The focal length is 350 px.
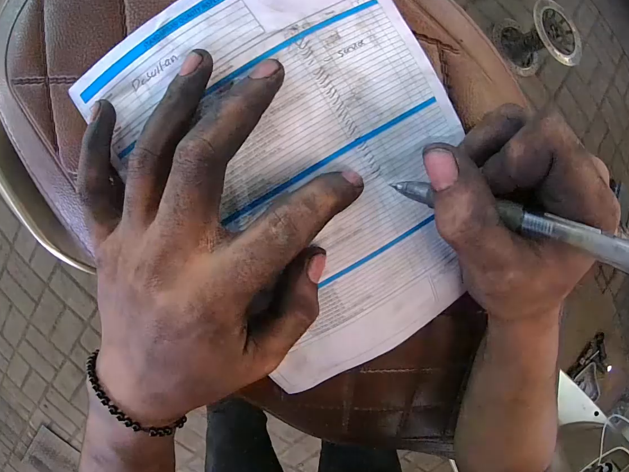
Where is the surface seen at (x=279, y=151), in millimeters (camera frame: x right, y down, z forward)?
(-15, -36, 145)

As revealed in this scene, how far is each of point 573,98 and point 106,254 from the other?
58.85 inches

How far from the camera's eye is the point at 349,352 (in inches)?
7.45

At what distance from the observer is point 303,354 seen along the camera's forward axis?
0.601 feet

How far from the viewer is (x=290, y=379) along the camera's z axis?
191mm

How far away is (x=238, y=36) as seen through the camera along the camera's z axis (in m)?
0.127

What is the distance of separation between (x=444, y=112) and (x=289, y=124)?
7.4 cm

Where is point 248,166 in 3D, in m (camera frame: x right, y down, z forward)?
(-0.028, -0.030, 0.144)

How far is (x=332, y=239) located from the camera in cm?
16.1

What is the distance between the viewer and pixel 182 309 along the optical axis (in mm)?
115

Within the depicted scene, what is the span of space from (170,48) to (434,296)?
183mm

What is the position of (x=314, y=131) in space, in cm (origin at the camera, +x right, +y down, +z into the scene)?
(0.1, -4.5, 14.5)

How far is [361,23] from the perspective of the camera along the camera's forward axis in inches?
5.24

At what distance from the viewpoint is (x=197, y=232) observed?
12.2cm

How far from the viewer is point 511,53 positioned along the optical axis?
918 mm
